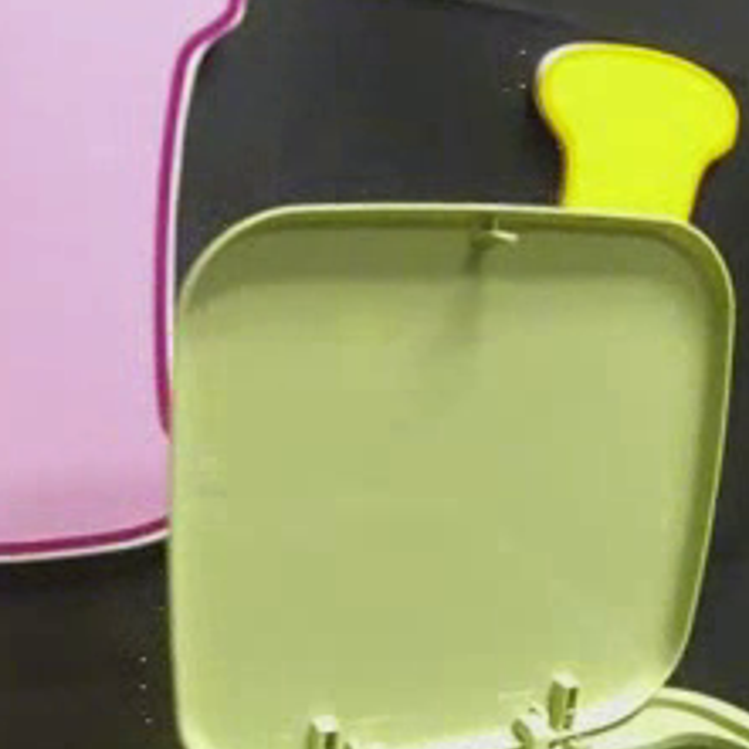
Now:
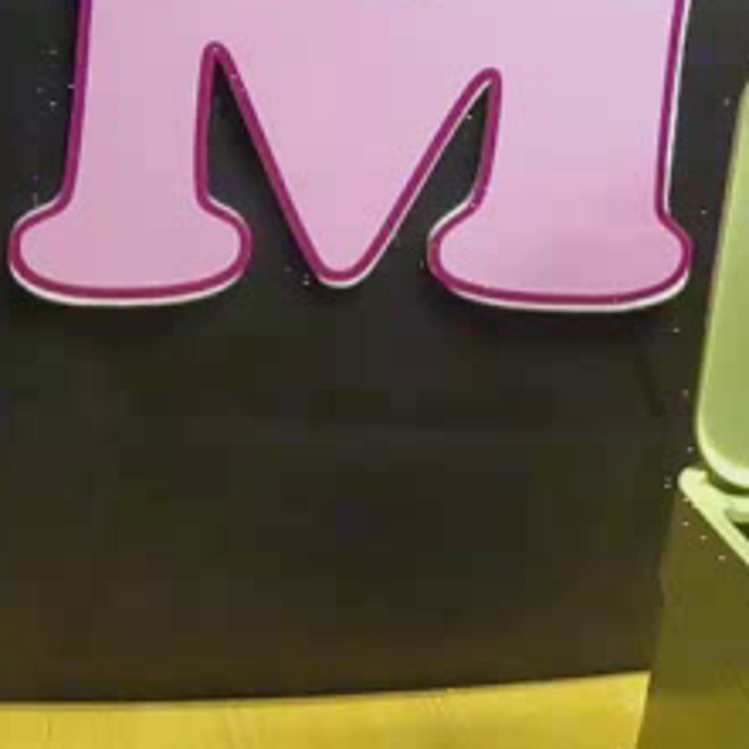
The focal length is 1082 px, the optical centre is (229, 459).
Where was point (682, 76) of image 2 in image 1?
[175, 252]
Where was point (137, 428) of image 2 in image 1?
out of view
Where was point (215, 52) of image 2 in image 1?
out of view
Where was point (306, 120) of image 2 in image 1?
out of view
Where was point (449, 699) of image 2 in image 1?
out of view
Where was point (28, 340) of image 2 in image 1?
out of view
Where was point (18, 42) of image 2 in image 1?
out of view
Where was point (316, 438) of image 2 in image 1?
out of view
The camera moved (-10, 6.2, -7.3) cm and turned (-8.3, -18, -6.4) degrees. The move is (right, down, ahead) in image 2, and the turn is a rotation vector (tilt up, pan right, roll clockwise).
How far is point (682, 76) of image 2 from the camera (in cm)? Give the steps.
Same point in image 1: (175, 252)
Lens distortion: too large to triangulate
Depth by eye ≈ 47.2 cm
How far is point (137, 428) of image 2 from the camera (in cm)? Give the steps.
Same point in image 1: out of view, so can't triangulate
Depth by eye ≈ 54.9 cm
